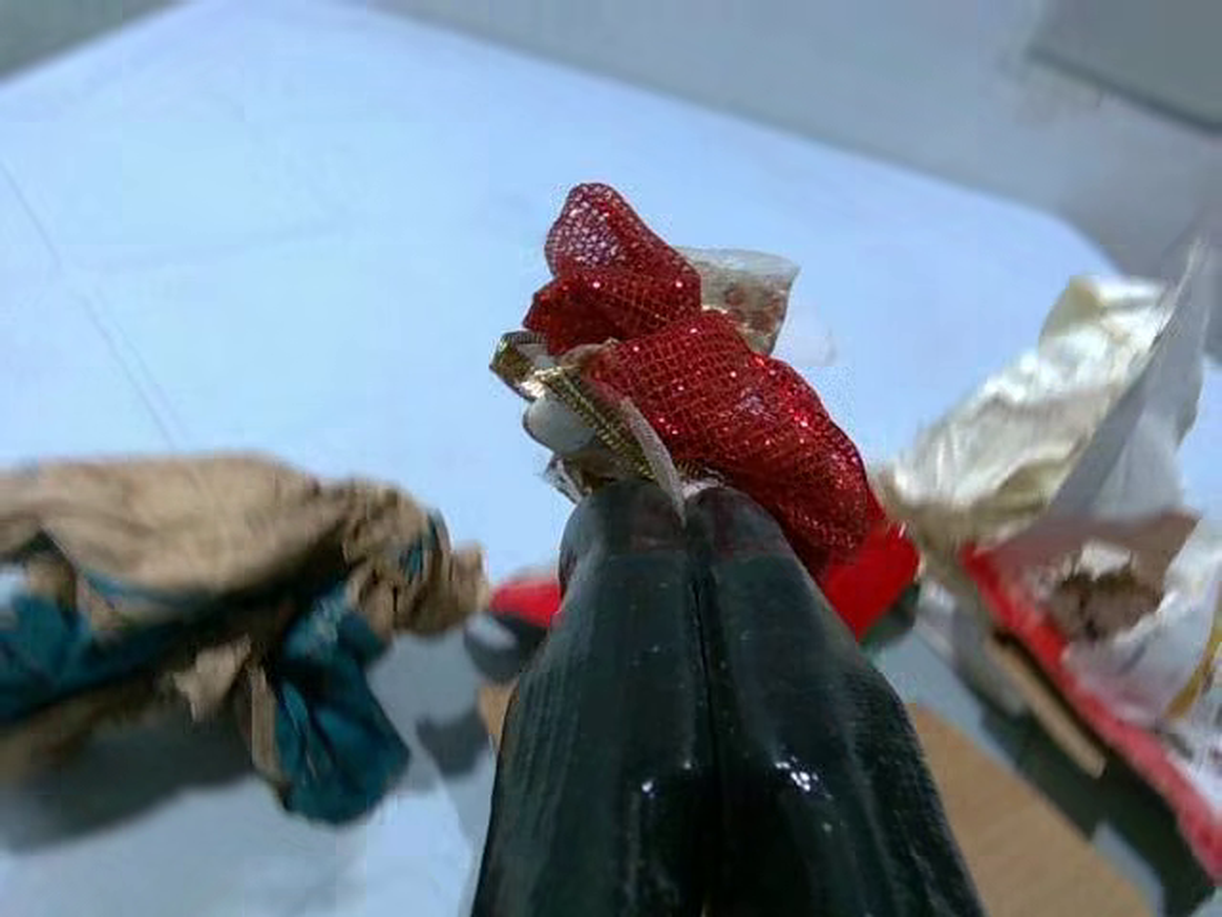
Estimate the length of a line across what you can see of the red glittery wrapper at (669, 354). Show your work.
True span ~ 6.6 cm
Endpoints: (548, 237), (859, 539)
Apparent span = sqrt((859 - 548)**2 + (539 - 237)**2) = 434 px
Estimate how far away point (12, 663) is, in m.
0.122
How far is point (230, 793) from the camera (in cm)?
15.3
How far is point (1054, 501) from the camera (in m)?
0.188
